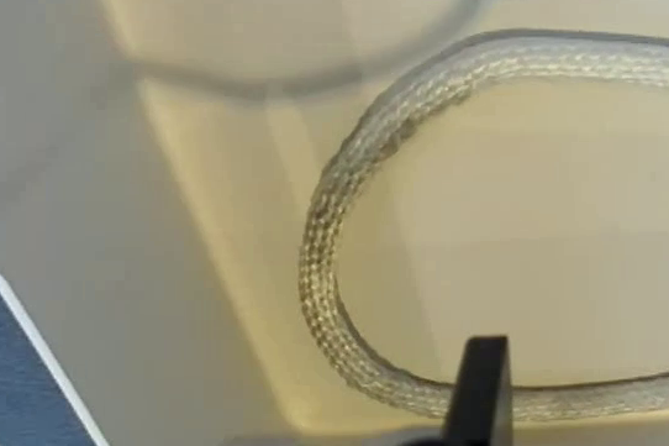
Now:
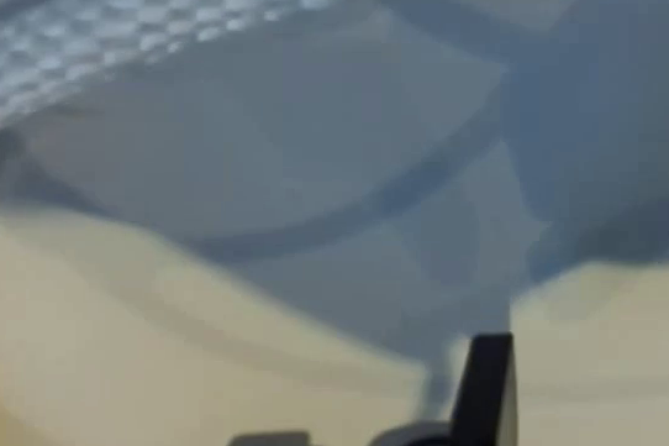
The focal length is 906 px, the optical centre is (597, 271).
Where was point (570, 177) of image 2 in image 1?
out of view
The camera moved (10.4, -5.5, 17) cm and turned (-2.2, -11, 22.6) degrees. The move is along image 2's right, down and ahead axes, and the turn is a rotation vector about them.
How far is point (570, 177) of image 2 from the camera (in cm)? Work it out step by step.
In image 1: out of view, so can't triangulate
Depth ≈ 15.9 cm
